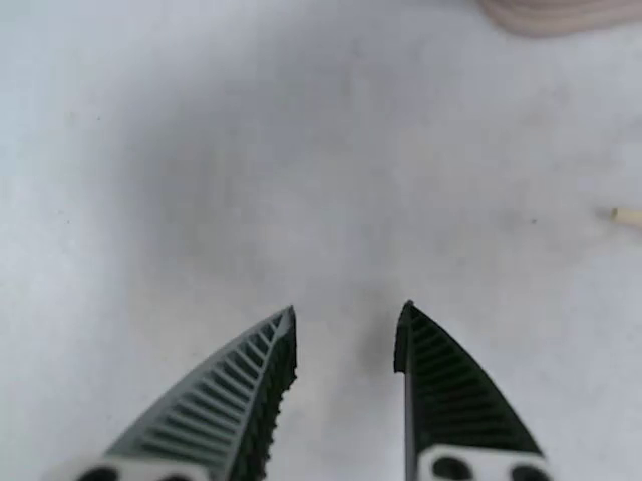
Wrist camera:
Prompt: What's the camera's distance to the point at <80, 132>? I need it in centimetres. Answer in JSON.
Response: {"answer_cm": 23.2}

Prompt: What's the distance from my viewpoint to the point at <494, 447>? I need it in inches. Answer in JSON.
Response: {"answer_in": 3.3}

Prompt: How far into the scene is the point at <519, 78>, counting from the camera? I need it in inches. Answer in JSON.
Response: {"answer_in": 6.5}

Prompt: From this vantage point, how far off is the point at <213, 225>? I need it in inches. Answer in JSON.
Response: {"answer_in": 7.9}

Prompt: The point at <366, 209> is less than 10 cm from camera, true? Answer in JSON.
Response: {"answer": false}

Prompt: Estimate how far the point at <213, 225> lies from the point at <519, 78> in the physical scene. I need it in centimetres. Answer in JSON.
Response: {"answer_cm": 13.5}

